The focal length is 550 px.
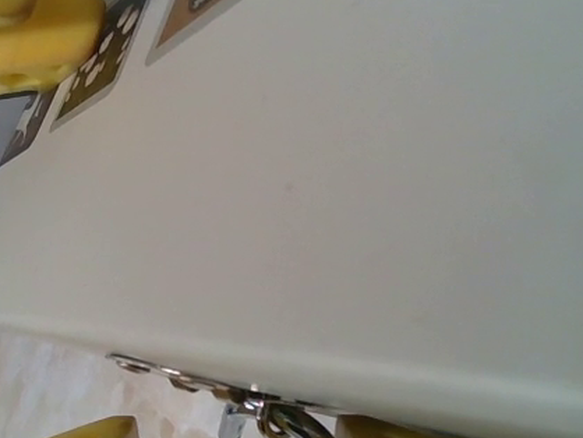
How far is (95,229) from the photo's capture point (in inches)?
3.17

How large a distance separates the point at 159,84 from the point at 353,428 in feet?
0.20

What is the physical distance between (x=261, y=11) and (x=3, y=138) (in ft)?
2.19

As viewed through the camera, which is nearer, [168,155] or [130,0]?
[168,155]

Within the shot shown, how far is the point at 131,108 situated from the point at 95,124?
16 mm

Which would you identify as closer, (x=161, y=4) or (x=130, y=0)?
(x=161, y=4)

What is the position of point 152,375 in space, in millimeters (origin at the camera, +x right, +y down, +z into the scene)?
(-53, 60, 205)

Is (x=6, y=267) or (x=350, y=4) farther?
(x=6, y=267)

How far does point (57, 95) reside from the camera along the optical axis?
14.0cm

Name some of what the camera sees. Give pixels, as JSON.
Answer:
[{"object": "metal hasp", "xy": [184, 378]}]

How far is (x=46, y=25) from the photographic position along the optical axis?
128 mm

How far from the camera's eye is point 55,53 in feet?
0.42

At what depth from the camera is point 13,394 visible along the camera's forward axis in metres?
0.30

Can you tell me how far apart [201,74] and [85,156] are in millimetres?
35

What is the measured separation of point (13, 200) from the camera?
0.417ft

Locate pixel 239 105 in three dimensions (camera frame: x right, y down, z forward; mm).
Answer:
(-6, -14, 66)

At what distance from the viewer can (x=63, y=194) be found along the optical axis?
99 mm

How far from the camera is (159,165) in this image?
73 mm
